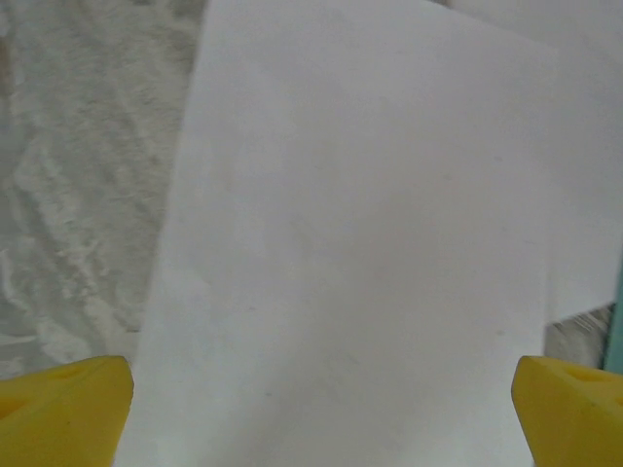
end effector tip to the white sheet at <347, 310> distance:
9.5 cm
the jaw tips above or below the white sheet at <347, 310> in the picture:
below
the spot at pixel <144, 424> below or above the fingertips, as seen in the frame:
below
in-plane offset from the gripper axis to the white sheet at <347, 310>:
right by 1.3 cm and down by 4.3 cm
